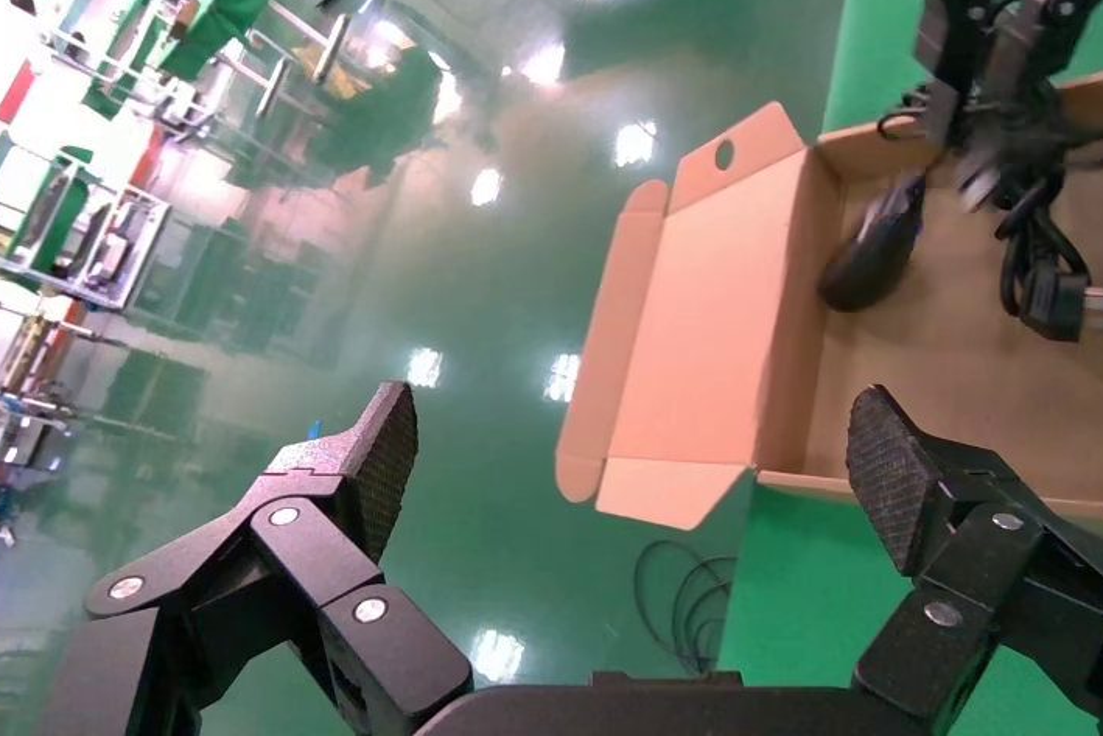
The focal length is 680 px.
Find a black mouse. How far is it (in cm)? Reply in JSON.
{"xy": [864, 265], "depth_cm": 43.5}
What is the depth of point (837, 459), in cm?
43.4
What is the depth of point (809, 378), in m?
0.457
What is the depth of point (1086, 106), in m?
0.369
